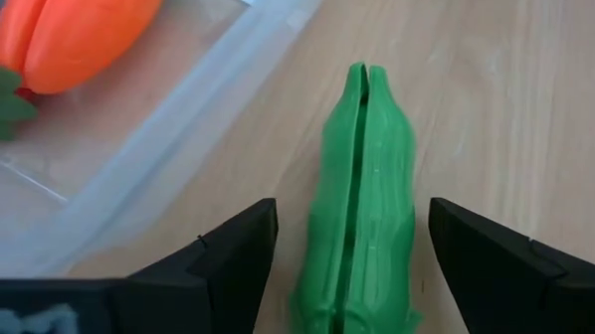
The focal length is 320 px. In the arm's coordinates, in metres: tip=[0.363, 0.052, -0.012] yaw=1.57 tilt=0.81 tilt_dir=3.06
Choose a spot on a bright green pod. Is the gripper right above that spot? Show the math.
Bright green pod: pixel (363, 205)
Going straight down, the gripper lands at: (351, 210)
Offset right in the image ≈ -0.003 m
Offset up in the image ≈ -0.009 m
Image right, in the arm's axes = (cos(yaw), sin(yaw)) = (cos(1.57), sin(1.57)) = (0.001, 1.000)
Image up, in the arm's axes = (-sin(yaw), cos(yaw)) = (-1.000, 0.001)
Move = offset right × image right + offset up × image up = -0.003 × (0.001, 1.000) + (-0.009) × (-1.000, 0.001) = (0.009, -0.003) m
Goal = tip + move = (0.363, 0.052) + (0.009, -0.003) = (0.372, 0.049) m
Length of the move = √(0.009² + (-0.003)²) = 0.009 m
Lined up (within 0.02 m)? 0.009 < 0.02, so yes
